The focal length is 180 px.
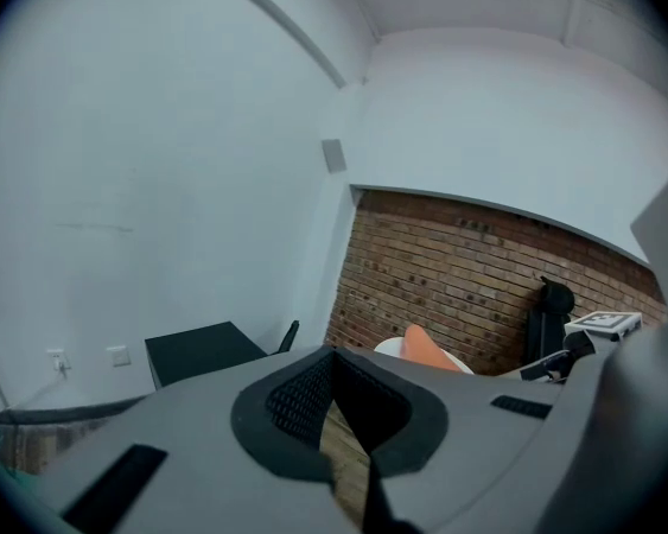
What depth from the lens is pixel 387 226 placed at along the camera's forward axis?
1109 millimetres

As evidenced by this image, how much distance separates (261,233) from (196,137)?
1.648 ft

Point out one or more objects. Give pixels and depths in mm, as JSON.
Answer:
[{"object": "fridge", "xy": [203, 353], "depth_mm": 548}]

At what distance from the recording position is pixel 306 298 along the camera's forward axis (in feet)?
3.812

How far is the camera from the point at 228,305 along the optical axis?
30.95 inches

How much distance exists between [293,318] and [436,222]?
1.106 metres

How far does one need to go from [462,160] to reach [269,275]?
120.6 centimetres

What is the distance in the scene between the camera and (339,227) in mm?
1134

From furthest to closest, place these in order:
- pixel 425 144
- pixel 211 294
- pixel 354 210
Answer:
pixel 354 210 > pixel 425 144 > pixel 211 294

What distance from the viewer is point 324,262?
110.4 cm

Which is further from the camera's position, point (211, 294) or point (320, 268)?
point (320, 268)

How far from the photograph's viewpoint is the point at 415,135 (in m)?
0.840

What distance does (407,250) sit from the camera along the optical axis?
1047 millimetres

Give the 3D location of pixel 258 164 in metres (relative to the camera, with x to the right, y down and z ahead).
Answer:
(-0.342, -0.462, 0.699)

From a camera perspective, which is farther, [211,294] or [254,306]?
[254,306]

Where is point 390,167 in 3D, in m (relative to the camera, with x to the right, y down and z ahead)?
(0.334, -0.575, 0.934)

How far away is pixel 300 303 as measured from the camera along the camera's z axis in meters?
1.184

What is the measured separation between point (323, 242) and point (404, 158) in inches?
27.36
